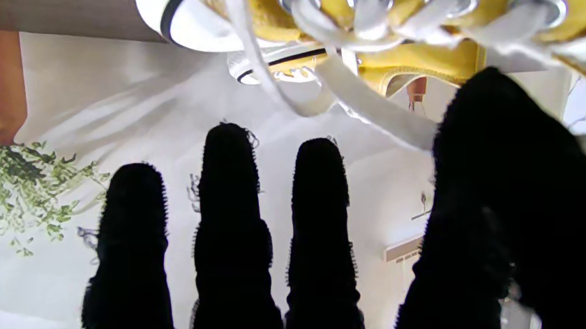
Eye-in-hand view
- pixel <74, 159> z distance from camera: 15.7 in.
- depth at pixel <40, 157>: 14.9 in.
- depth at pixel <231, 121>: 20.3 in.
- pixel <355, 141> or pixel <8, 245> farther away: Pixel <355, 141>.
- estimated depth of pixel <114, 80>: 16.3 in.
